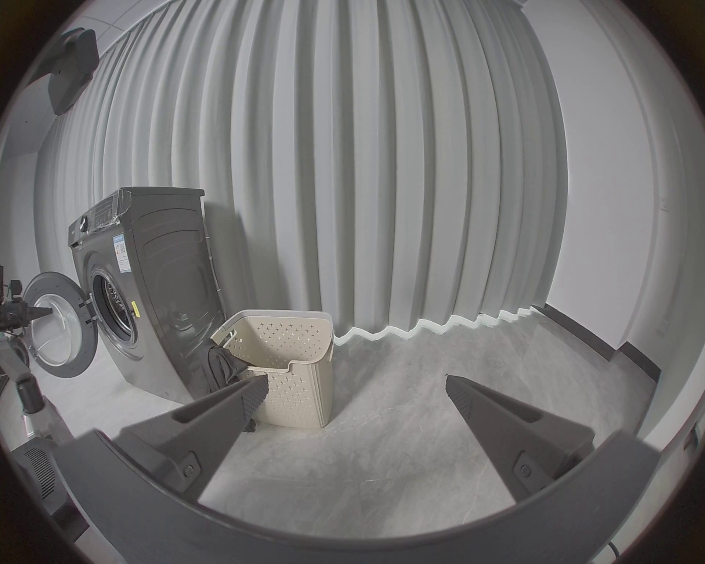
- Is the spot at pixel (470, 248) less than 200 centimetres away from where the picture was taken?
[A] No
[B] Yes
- [B] Yes
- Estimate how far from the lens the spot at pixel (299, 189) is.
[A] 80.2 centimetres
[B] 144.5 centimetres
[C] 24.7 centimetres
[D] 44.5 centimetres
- [A] 80.2 centimetres
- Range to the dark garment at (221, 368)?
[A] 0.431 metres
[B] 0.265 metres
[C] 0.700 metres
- [A] 0.431 metres
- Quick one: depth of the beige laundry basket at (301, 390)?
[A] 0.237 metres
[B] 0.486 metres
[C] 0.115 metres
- [B] 0.486 metres
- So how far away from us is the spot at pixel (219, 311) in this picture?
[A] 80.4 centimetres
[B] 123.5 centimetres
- [A] 80.4 centimetres
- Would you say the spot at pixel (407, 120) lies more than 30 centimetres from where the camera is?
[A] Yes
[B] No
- [A] Yes
